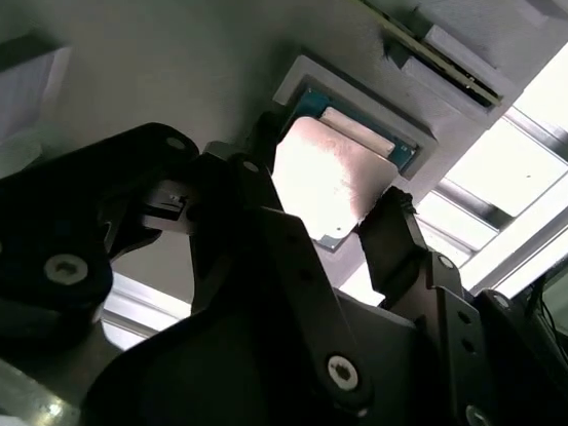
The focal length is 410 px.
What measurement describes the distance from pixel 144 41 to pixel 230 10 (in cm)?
3.2

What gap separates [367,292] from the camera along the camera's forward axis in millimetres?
206

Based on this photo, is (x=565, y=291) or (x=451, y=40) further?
(x=565, y=291)

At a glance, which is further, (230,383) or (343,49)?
(343,49)

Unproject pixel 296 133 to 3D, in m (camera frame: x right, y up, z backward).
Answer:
(0.004, 0.026, -0.136)

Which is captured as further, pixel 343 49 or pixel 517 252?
pixel 517 252

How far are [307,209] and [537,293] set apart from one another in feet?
3.34

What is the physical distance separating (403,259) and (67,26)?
134 mm

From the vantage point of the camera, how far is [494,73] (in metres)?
0.11

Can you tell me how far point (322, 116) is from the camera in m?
0.13

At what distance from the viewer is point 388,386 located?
2.83 inches

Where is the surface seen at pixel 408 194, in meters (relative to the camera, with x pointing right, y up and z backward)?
(0.046, 0.007, -0.149)

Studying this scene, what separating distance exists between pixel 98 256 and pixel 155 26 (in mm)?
96

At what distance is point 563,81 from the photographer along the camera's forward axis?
0.14 meters

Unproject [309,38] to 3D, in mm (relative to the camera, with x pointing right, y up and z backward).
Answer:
(9, 58, -133)

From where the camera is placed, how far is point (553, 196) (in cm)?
16.9

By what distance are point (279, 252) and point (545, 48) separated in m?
0.12

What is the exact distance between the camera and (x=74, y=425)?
0.183ft

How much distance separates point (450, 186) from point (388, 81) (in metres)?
0.06

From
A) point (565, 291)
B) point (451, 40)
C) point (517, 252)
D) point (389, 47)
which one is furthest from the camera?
point (565, 291)

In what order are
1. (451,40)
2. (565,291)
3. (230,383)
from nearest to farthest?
1. (230,383)
2. (451,40)
3. (565,291)

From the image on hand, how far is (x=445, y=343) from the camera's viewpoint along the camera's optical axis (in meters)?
0.08

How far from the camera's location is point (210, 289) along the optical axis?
95 millimetres
